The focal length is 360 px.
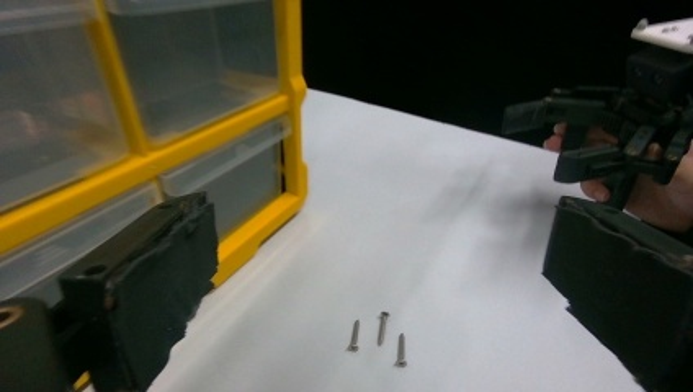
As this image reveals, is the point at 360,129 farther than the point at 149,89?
Yes

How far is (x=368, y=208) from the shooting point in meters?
0.356

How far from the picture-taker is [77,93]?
0.157 meters

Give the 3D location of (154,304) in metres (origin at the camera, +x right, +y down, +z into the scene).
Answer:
(-0.036, 0.021, 0.067)

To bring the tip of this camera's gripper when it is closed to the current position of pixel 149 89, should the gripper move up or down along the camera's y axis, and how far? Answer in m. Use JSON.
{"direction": "up", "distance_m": 0.062}

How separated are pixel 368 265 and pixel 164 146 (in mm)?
177

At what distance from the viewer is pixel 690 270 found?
0.198 feet

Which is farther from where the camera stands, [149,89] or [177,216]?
[149,89]

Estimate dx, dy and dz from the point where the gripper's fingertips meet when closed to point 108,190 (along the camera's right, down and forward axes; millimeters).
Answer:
(-129, -9, 63)

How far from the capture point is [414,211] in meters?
0.357

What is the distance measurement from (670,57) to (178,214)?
1.149ft

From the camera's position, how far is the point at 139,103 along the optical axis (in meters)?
0.181

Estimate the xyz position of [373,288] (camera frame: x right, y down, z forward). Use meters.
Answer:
(0.022, 0.072, 0.276)

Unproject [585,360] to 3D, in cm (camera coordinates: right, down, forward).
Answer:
(16.4, 11.2, 23.8)

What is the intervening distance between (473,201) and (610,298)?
31.5 centimetres

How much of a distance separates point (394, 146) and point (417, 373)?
0.984 feet

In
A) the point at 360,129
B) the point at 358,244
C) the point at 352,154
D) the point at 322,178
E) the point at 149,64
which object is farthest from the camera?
the point at 360,129

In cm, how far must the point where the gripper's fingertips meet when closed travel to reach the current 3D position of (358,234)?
21.3

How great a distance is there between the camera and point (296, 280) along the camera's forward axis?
278mm

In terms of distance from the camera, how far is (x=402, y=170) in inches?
16.39

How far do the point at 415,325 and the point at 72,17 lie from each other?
254 millimetres

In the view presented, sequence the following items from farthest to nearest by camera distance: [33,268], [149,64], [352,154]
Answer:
[352,154] → [149,64] → [33,268]

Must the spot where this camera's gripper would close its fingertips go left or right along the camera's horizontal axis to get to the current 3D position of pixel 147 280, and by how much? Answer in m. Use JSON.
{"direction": "left", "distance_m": 0.047}

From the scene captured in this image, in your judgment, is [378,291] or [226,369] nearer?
[226,369]

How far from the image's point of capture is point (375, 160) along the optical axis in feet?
1.414

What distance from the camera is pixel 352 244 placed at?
314mm

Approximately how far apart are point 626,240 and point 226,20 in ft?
0.723
